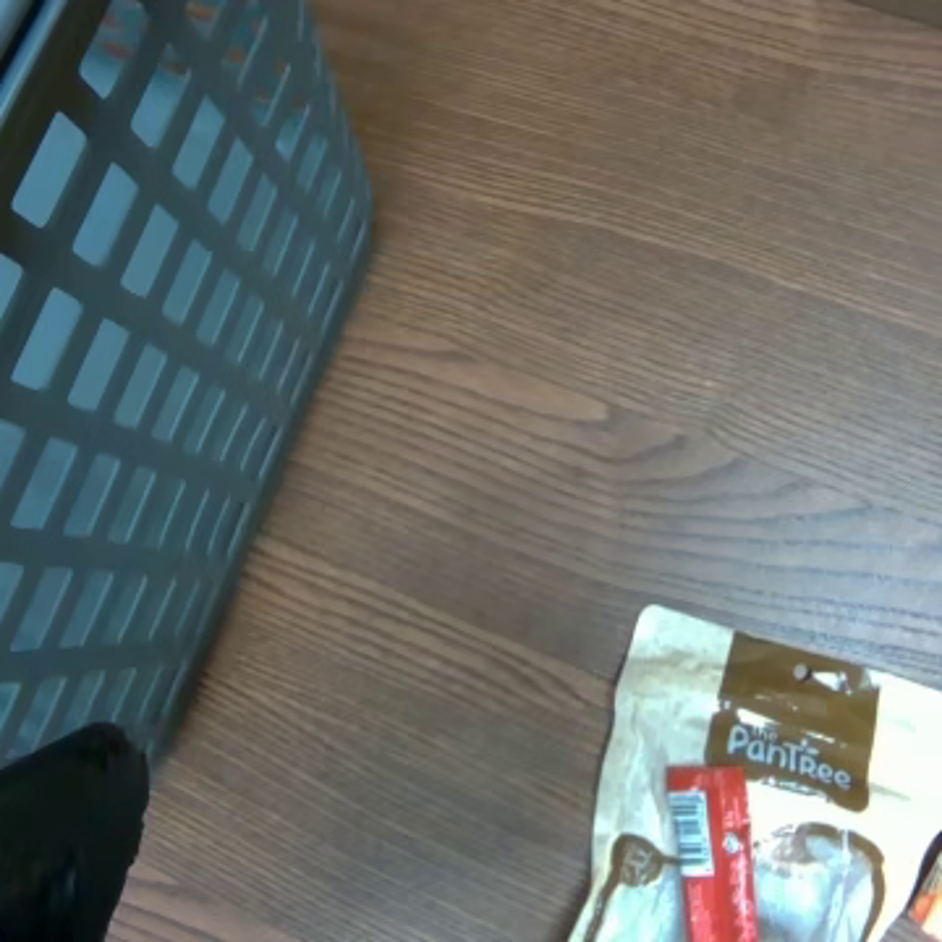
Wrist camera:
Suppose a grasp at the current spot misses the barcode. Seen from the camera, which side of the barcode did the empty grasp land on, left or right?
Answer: left
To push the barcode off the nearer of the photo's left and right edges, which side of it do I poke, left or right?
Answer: left
